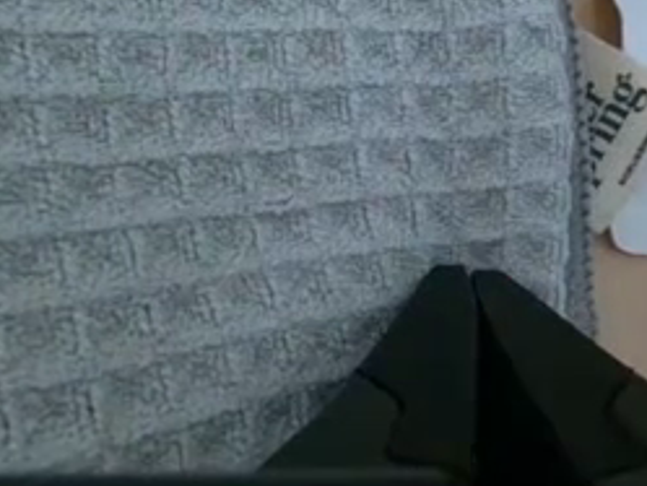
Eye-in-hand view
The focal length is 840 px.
viewer distance to the surface at column 11, row 206 (cm): 8.5
viewer distance to the surface at column 3, row 50 (cm): 8.5
viewer distance to the surface at column 578, row 102 (cm): 11.4
viewer distance to the surface at column 466, row 414 (cm): 7.0
